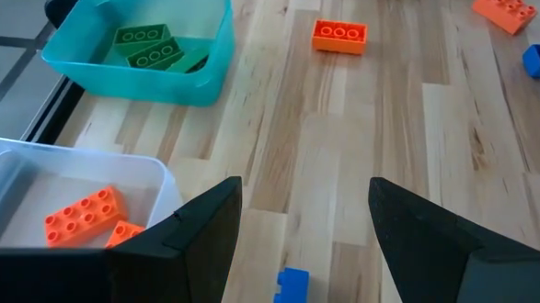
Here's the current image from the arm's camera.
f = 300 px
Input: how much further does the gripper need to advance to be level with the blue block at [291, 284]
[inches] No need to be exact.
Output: The blue block at [291, 284]: 3 in.
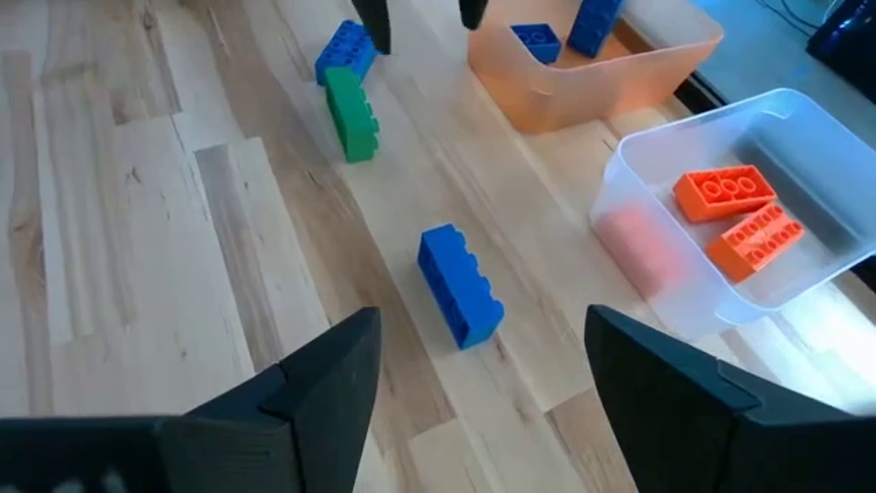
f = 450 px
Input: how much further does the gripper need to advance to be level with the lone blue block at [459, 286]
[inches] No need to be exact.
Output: The lone blue block at [459, 286]: 5 in.
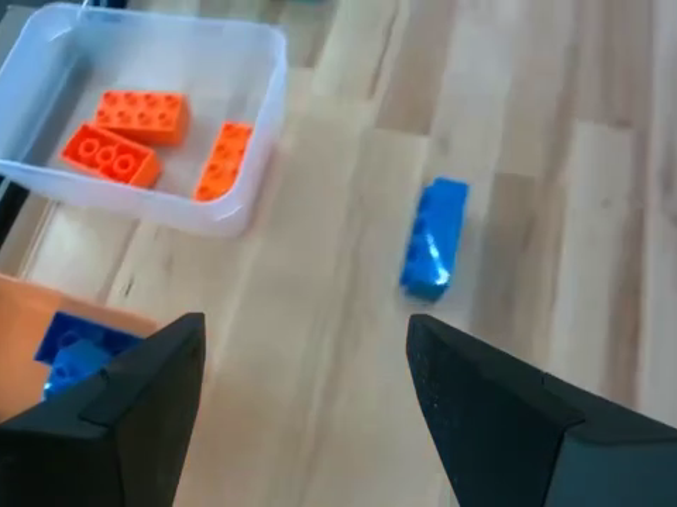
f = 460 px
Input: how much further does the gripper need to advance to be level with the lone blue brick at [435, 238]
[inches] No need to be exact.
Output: The lone blue brick at [435, 238]: 6 in.
